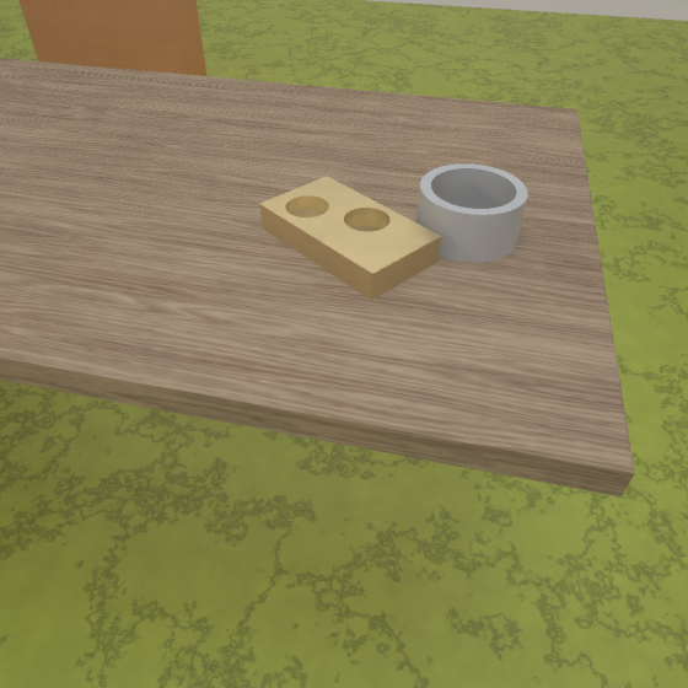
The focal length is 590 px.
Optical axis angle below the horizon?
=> About 42 degrees
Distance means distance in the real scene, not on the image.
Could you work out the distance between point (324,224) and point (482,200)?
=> About 164mm
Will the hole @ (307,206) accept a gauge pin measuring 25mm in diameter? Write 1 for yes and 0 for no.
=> 1
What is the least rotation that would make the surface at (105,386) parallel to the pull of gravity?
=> About 0 degrees
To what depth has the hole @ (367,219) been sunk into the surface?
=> About 20mm
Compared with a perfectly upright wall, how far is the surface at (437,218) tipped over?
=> About 0 degrees
